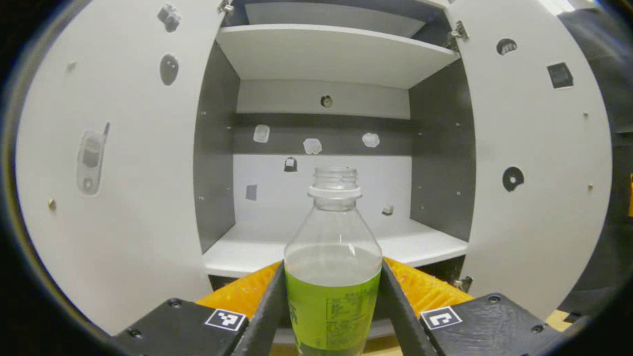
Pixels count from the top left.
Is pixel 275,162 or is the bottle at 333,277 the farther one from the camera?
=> pixel 275,162
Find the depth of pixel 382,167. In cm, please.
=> 54.3 centimetres
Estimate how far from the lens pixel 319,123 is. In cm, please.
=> 51.8 centimetres
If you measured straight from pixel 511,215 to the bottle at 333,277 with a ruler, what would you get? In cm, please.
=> 29.2 centimetres
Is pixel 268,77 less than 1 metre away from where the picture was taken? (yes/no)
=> yes
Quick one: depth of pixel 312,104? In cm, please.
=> 51.5 centimetres
